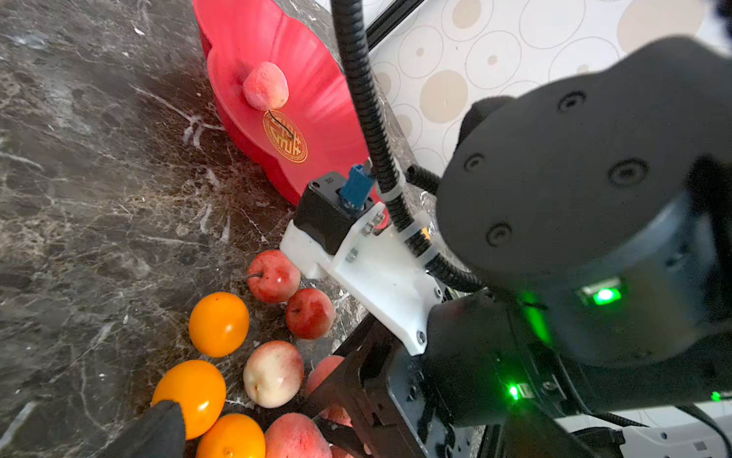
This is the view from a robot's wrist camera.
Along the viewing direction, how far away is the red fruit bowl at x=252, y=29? 32.7 cm
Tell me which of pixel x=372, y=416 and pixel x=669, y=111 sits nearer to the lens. Pixel x=669, y=111
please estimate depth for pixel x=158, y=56 25.1 cm
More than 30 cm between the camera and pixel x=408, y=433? No
